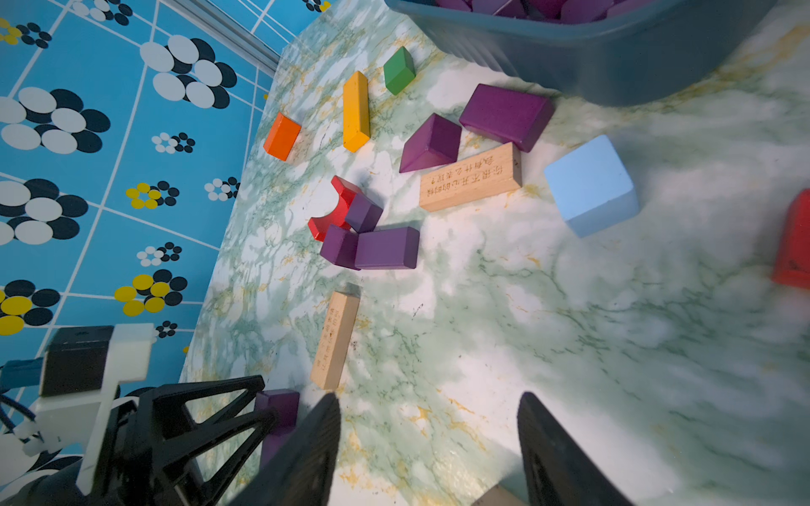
- Euclidean distance to the storage bin @ (591, 56) from fingertips: 14.5 centimetres
